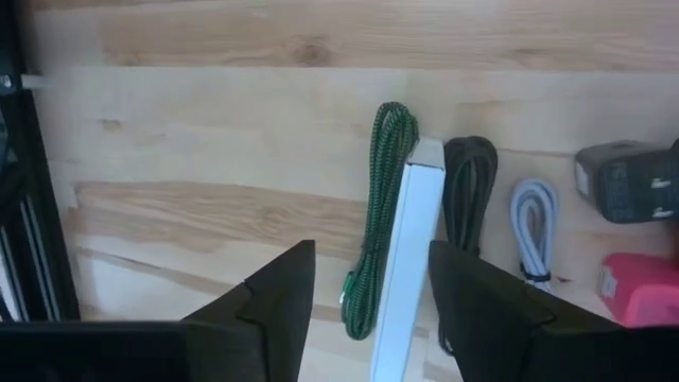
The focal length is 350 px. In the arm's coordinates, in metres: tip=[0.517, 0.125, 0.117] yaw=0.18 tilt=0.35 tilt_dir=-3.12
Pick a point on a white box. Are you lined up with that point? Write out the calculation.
White box: at (408, 266)
Going straight down, the gripper lands at: (399, 209)
Gap right in the picture ≈ 0.005 m
Gap up in the picture ≈ -0.026 m
Picture right, in the arm's axes = (cos(yaw), sin(yaw)) = (cos(0.18), sin(0.18)) = (0.984, 0.179)
Picture up, in the arm's axes = (-sin(yaw), cos(yaw)) = (-0.179, 0.984)
Move = gap right × picture right + gap up × picture up = 0.005 × (0.984, 0.179) + (-0.026) × (-0.179, 0.984) = (0.010, -0.025) m
Goal = tip + move = (0.517, 0.125) + (0.010, -0.025) = (0.527, 0.100) m
Distance to move = √(0.010² + (-0.025)²) = 0.027 m
Lined up (within 0.02 m)? 0.027 ≥ 0.02, so no
